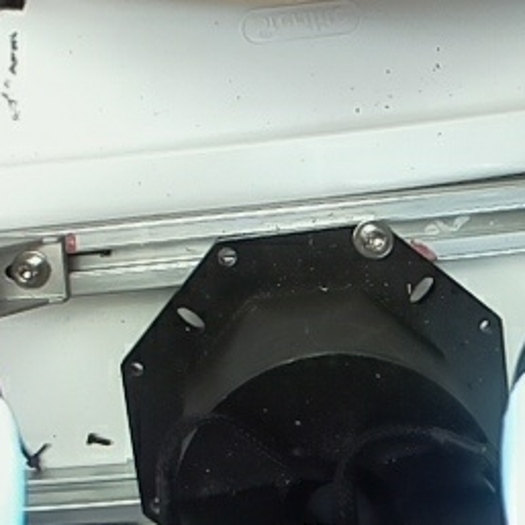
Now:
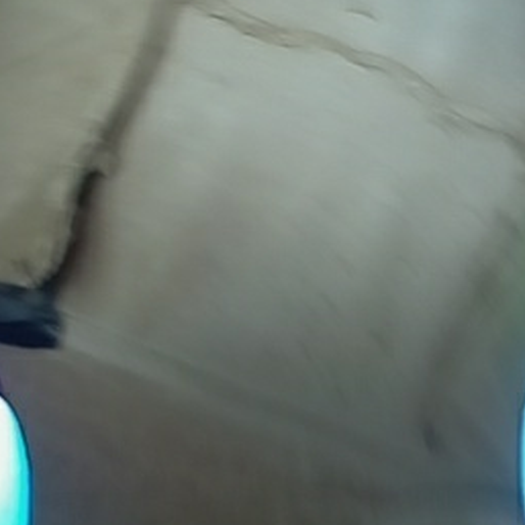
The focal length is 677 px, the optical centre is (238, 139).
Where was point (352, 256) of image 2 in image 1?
out of view
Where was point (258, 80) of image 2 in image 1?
out of view
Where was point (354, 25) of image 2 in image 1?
out of view
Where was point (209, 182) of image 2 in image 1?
out of view
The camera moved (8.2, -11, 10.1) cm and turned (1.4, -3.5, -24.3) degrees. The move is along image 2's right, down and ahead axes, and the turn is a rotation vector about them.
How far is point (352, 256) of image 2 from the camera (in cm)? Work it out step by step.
Same point in image 1: out of view, so can't triangulate
Depth ≈ 17.6 cm
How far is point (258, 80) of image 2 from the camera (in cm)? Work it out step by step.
Same point in image 1: out of view, so can't triangulate
Depth ≈ 18.0 cm
